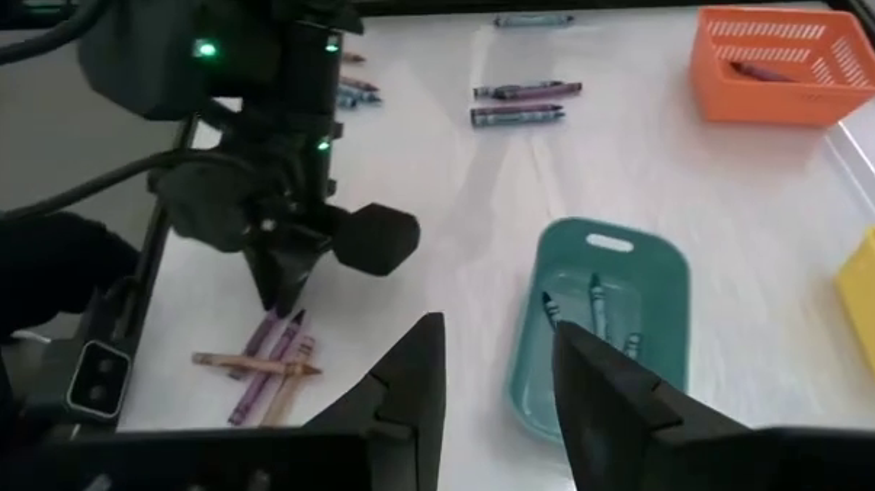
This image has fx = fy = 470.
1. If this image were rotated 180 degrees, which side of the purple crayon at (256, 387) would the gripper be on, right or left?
left
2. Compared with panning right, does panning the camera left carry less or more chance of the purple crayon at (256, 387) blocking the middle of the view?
more
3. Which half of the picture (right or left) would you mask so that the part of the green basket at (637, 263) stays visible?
left
